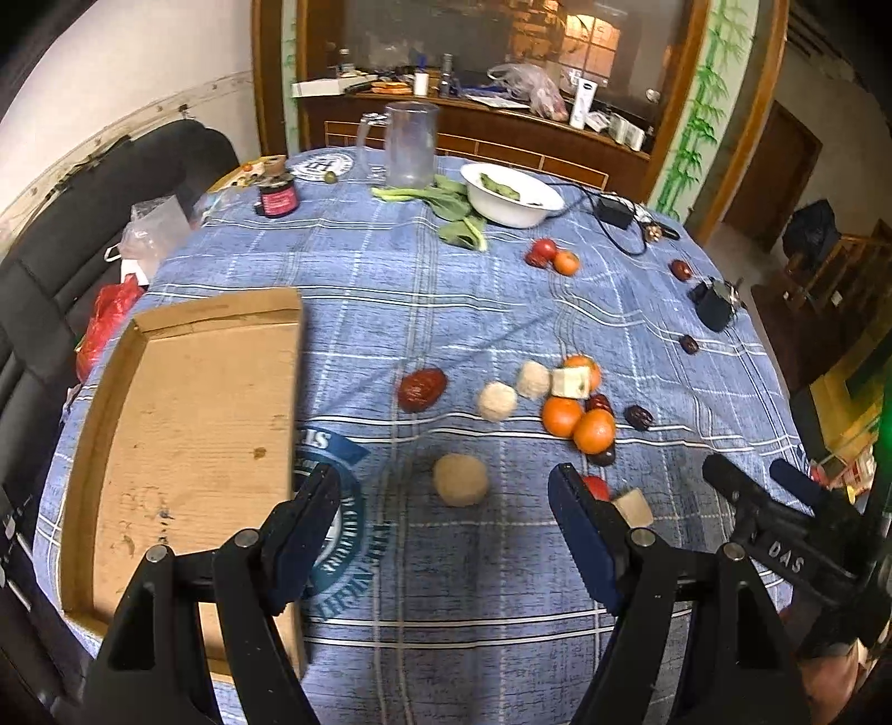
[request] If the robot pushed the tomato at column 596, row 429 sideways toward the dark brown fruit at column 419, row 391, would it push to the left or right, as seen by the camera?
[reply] left
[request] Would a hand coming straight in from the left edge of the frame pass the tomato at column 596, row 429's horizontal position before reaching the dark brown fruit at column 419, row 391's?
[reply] no
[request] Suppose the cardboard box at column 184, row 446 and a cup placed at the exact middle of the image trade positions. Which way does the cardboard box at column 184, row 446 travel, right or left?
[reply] right
